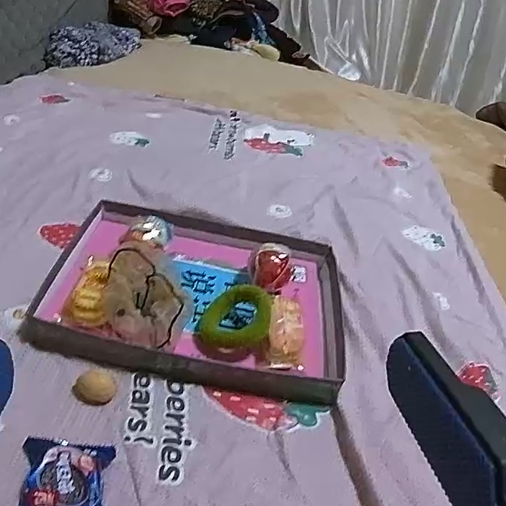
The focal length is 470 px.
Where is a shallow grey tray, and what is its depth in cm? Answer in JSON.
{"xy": [185, 367], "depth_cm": 41.0}
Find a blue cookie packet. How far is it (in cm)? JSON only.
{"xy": [63, 484], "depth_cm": 27.8}
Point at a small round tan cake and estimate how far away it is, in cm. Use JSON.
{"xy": [95, 386], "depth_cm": 37.5}
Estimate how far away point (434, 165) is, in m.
1.002
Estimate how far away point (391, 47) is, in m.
2.501
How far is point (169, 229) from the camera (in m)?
0.570
